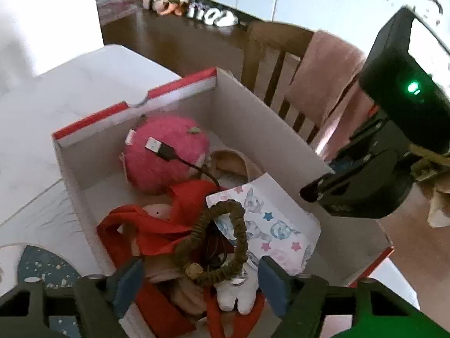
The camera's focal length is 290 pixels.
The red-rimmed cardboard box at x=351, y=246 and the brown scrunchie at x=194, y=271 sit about 162 mm from each other.
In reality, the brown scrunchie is 72 mm wide.
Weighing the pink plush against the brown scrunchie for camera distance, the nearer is the brown scrunchie.
